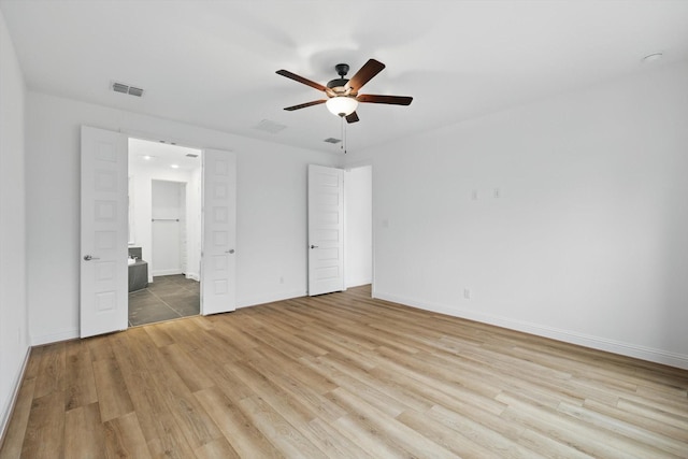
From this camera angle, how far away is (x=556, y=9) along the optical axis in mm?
2127

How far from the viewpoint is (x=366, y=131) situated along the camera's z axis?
4.84 metres

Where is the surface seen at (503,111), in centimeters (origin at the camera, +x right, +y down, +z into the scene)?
(203, -150, 395)

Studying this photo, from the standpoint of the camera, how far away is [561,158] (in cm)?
347

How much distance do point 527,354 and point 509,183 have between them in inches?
79.3

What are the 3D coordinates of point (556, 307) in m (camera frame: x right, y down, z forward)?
(2.40, 0.89, 3.52)

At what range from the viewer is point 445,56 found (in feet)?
8.91

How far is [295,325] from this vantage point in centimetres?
411

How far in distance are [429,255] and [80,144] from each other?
477 cm

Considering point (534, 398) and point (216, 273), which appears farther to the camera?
point (216, 273)

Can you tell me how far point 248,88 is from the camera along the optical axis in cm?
333

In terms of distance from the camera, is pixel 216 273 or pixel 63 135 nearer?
pixel 63 135

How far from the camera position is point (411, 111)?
400cm

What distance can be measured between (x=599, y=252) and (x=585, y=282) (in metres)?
0.35

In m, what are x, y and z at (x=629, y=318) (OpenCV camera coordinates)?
(2.81, 0.88, 3.07)

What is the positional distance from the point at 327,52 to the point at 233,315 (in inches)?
145

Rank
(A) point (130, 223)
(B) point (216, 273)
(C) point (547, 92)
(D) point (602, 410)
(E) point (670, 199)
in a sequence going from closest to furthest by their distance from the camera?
(D) point (602, 410)
(E) point (670, 199)
(C) point (547, 92)
(B) point (216, 273)
(A) point (130, 223)

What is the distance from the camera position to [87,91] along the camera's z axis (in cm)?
339

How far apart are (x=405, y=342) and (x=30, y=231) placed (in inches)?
168

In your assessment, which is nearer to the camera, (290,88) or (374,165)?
(290,88)

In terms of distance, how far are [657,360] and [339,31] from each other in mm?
4068

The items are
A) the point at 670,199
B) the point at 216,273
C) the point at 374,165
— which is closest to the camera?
the point at 670,199

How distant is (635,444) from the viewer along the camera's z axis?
72.6 inches
